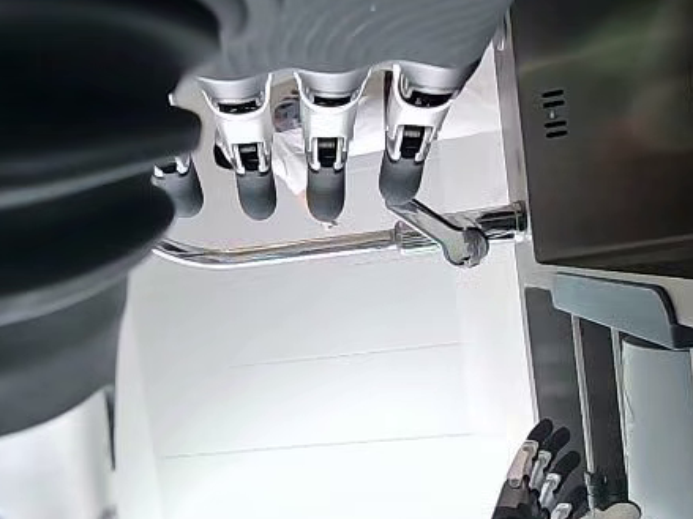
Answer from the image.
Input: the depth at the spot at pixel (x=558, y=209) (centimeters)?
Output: roughly 49.3 centimeters
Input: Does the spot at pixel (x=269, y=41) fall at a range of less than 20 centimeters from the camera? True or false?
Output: true
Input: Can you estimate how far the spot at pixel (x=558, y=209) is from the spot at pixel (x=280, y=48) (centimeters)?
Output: roughly 45.9 centimeters
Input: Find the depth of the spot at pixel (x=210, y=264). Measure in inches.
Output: roughly 21.0 inches
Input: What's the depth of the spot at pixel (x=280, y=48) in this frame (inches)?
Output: roughly 3.4 inches
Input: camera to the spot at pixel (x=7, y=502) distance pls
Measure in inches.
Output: roughly 2.6 inches
